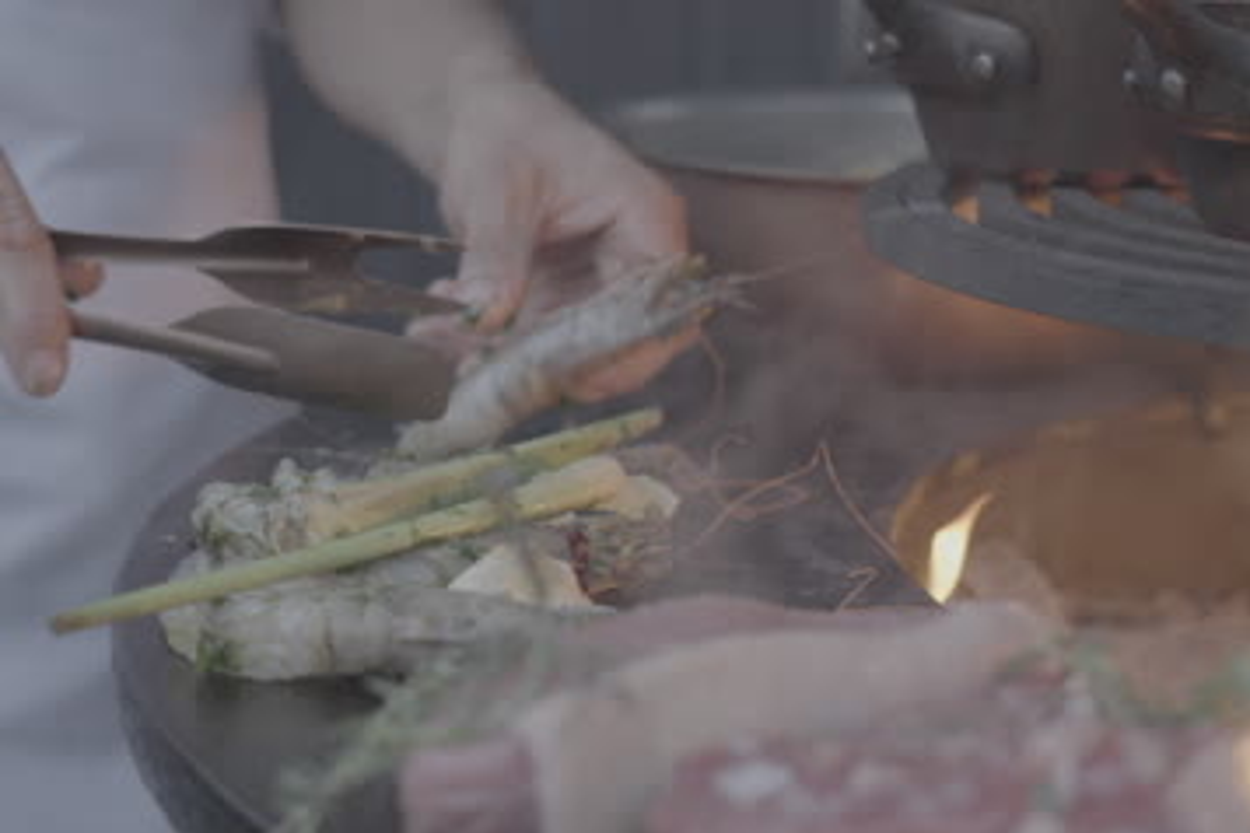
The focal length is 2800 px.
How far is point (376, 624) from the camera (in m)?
1.11
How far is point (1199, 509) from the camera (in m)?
1.50
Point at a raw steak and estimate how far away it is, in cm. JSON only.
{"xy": [674, 715], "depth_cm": 93.7}
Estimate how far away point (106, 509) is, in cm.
153.1
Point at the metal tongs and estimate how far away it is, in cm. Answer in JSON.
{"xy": [288, 330], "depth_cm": 121.1}
